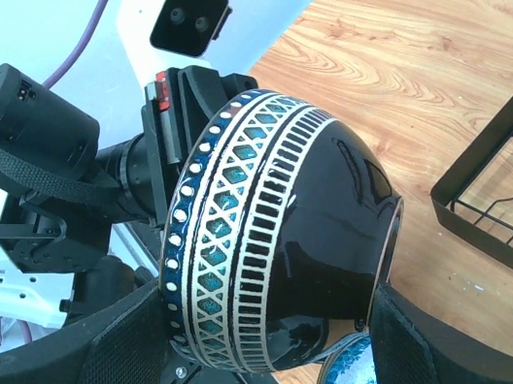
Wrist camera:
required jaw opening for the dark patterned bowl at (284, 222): 3 inches
